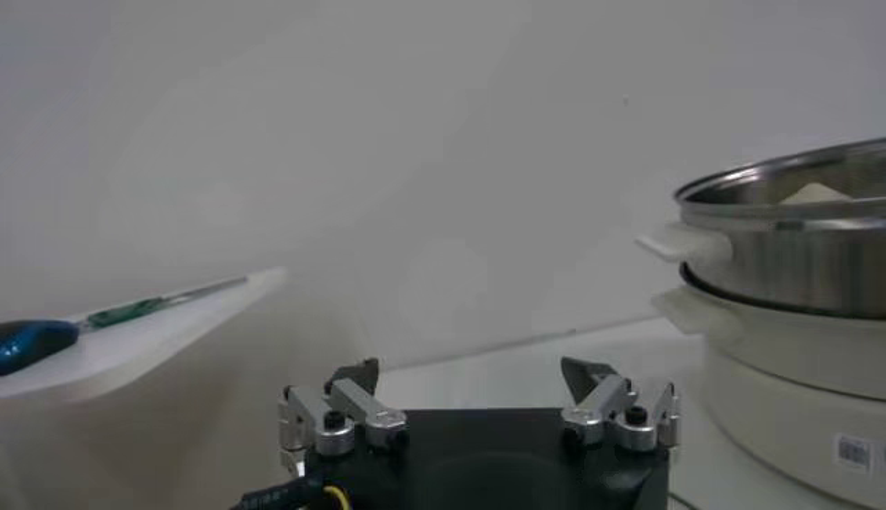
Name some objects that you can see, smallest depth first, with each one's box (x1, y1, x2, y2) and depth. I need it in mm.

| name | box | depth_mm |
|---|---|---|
| white cutting board | [0, 267, 287, 417] | 324 |
| blue handled screwdriver | [0, 277, 248, 376] | 364 |

